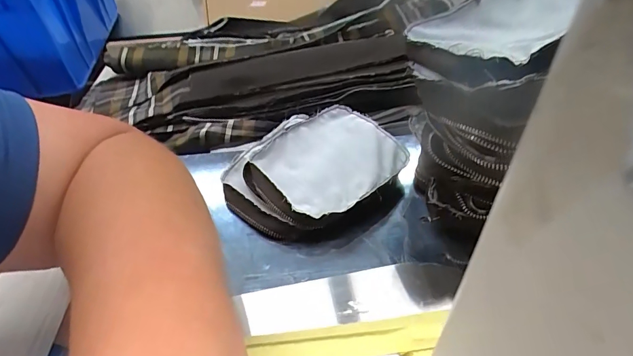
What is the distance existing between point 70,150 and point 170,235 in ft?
0.372

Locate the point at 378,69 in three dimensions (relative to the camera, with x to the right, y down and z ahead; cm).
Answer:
(7.8, -13.6, 49.1)

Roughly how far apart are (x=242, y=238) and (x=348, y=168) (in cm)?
11.7

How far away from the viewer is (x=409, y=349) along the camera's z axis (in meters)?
0.264

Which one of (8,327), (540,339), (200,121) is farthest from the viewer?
(200,121)

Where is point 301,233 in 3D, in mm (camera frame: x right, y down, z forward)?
(-12, 47, 332)

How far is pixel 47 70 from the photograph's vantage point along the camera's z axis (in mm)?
676

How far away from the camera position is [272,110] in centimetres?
46.9

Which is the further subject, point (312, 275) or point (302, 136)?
point (302, 136)

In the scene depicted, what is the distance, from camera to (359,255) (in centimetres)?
31.8

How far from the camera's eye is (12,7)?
2.033ft

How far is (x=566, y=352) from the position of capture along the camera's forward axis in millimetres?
279

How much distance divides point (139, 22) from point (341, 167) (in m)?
1.073

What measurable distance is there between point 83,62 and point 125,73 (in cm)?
23.0

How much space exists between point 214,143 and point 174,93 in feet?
0.344

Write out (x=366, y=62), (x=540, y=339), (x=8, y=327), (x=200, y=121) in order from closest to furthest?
(x=540, y=339), (x=8, y=327), (x=200, y=121), (x=366, y=62)

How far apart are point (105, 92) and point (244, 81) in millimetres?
232

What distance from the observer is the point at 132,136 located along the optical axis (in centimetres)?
29.4

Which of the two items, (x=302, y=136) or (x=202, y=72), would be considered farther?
(x=202, y=72)

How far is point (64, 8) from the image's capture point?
70.6 centimetres

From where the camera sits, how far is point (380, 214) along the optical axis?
35.4 centimetres

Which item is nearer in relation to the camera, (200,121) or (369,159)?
(369,159)

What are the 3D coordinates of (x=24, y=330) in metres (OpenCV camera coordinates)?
(-0.230, 0.120, 0.309)
